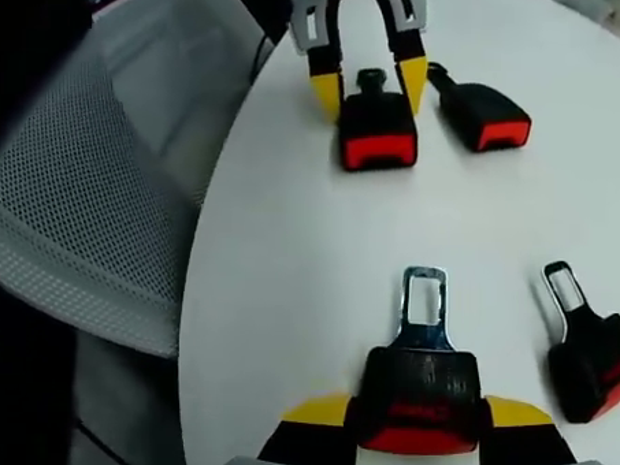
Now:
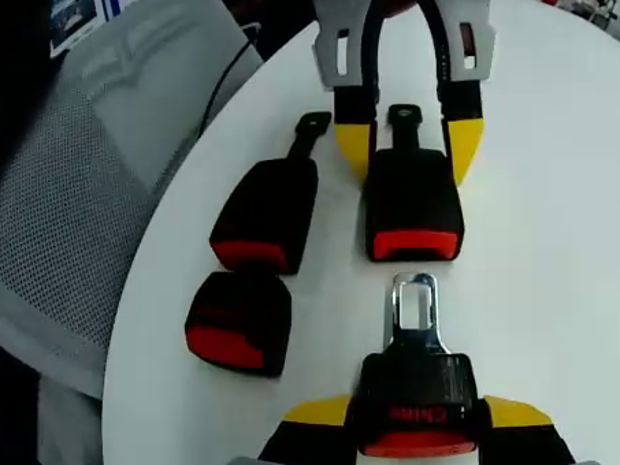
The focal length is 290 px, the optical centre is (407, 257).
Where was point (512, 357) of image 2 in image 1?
[571, 208]
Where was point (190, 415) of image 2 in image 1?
[329, 309]
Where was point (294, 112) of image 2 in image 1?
hidden
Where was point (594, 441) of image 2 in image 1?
out of view
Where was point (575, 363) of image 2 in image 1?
[609, 213]
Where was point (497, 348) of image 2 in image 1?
[560, 202]
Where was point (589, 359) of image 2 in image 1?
[616, 211]
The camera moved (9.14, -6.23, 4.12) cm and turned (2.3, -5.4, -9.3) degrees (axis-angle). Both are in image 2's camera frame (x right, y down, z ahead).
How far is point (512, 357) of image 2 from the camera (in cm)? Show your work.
In image 1: (571, 208)
Lens distortion: too large to triangulate
Estimated depth ≈ 14.4 cm
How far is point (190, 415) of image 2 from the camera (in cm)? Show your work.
In image 1: (329, 309)
Lens distortion: too large to triangulate
Estimated depth ≈ 11.2 cm
